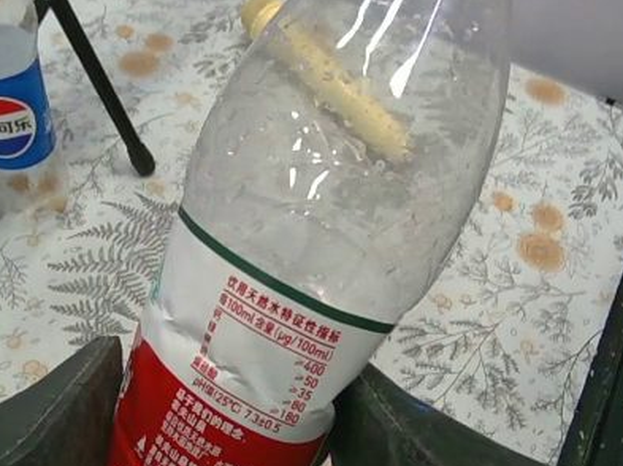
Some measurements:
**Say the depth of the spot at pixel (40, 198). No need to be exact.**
46 centimetres

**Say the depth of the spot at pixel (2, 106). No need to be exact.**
37 centimetres

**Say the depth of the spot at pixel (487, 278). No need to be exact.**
51 centimetres

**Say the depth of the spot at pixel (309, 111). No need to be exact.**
11 centimetres

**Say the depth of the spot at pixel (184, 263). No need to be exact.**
11 centimetres

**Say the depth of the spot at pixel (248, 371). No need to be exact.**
11 centimetres

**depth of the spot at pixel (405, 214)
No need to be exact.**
11 centimetres

